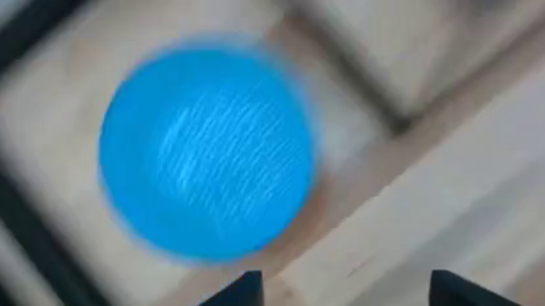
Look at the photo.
From the image, the width of the light blue bowl at 207,153 is estimated at 12.4 cm.
The light blue bowl at 207,153 lies at roughly 24.8 cm from the camera.
